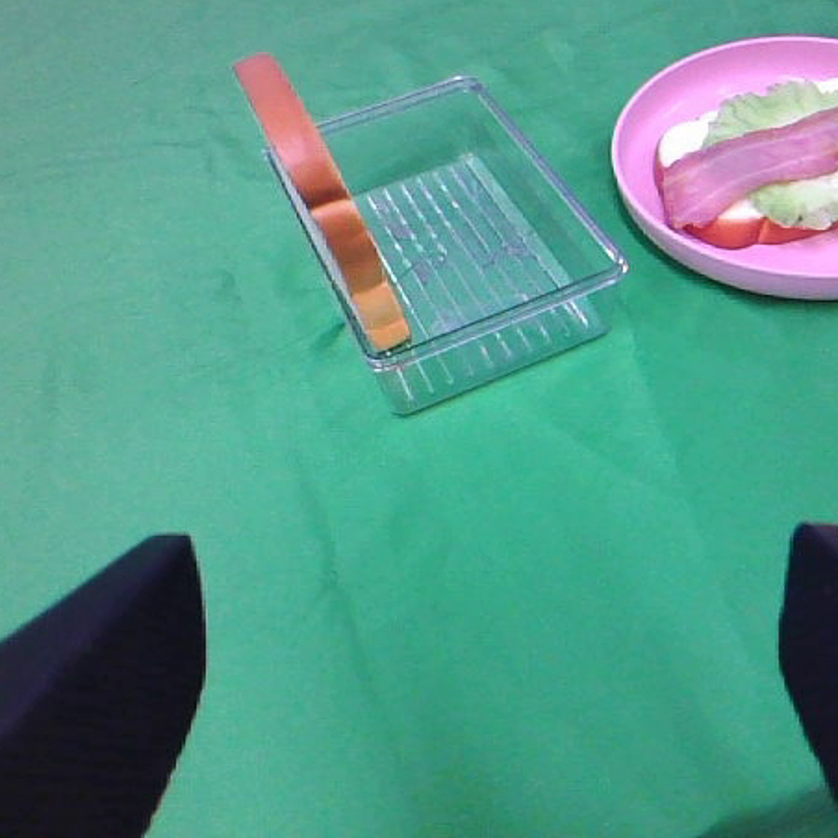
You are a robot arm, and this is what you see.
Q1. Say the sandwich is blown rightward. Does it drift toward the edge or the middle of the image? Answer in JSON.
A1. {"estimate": "the edge"}

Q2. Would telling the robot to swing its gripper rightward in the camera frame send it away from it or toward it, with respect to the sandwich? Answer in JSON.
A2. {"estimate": "toward it"}

